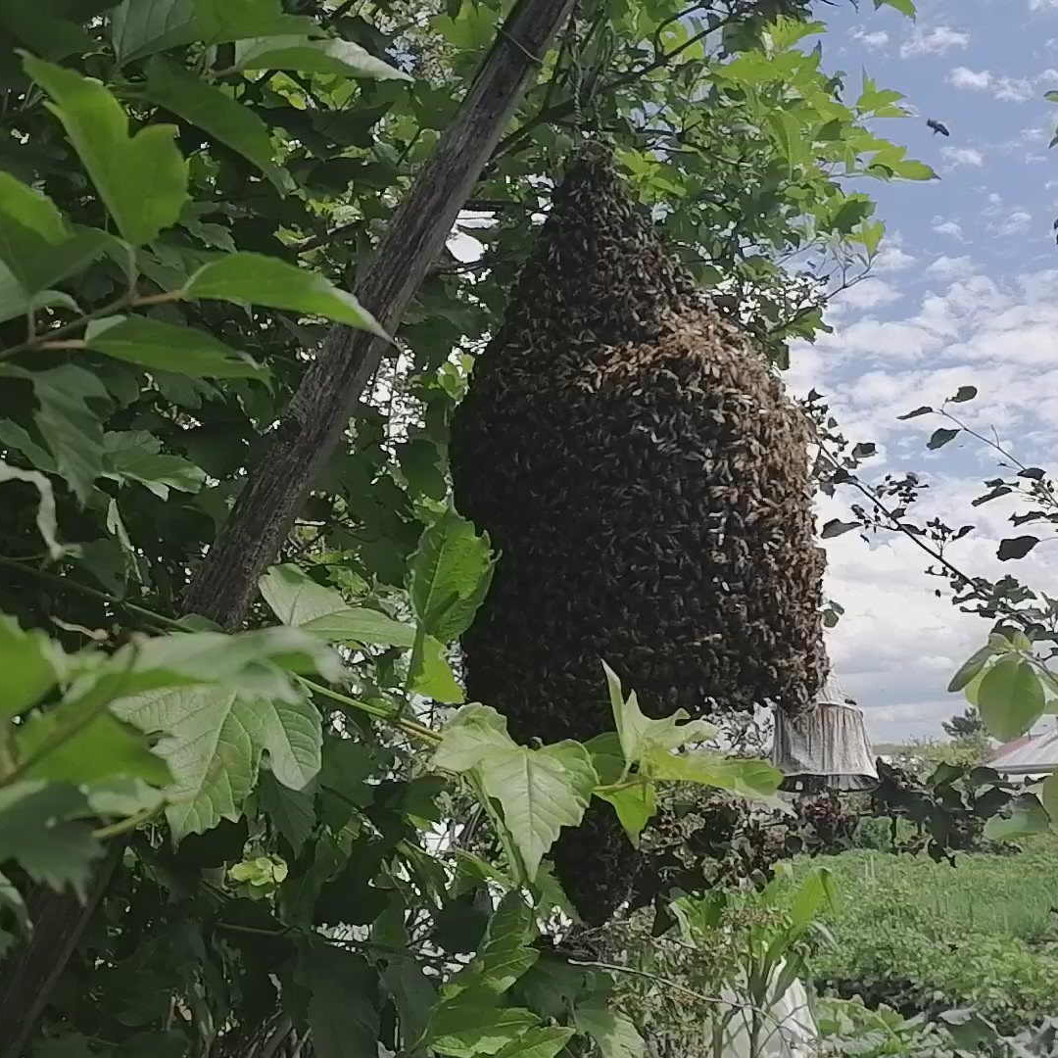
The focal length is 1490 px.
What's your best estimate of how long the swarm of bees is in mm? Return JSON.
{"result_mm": 549}
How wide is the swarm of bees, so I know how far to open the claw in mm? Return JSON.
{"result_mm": 252}
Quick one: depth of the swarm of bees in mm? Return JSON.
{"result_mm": 1069}
